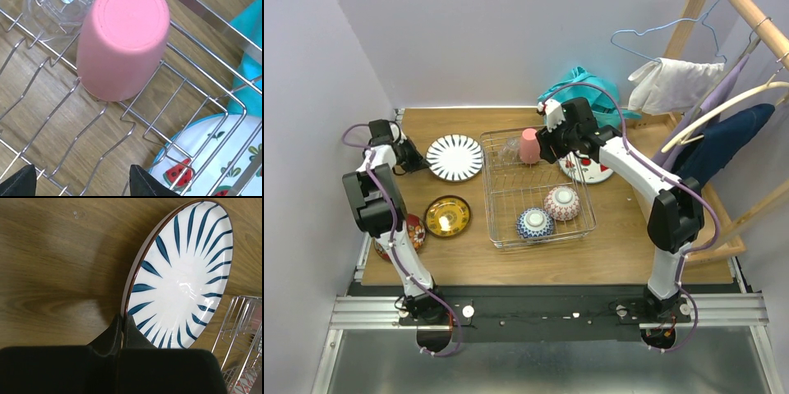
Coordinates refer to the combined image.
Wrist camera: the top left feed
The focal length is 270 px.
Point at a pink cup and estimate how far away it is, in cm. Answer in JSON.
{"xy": [123, 39], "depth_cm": 17.7}
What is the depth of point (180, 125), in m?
0.307
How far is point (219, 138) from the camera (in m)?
0.299
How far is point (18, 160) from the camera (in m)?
0.309
